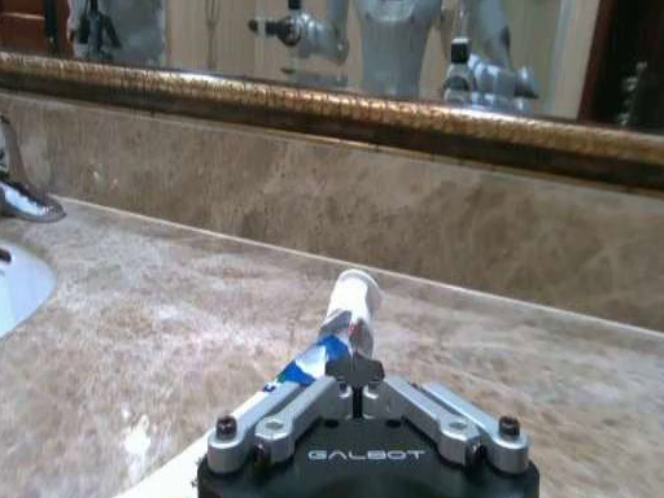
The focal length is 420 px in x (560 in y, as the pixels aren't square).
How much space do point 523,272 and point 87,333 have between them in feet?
0.821

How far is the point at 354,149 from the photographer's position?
27.9 cm

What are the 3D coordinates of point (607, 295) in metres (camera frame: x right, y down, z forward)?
(0.165, 0.021, 0.253)

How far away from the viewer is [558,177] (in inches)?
9.97

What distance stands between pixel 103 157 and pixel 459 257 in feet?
0.926

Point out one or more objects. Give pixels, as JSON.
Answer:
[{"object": "tube", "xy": [349, 310]}]

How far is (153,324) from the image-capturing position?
0.224 m

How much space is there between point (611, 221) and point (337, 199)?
0.545 feet

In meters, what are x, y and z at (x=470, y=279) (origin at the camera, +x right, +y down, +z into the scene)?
(0.089, 0.015, 0.273)

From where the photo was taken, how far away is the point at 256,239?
310 mm

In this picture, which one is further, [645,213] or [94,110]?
[94,110]

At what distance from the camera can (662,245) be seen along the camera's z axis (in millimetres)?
241

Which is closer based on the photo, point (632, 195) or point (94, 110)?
point (632, 195)

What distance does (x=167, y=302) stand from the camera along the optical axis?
0.242 meters

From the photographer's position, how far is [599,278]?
9.93 inches

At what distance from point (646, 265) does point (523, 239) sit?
6.8 cm

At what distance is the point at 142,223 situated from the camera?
1.070 ft
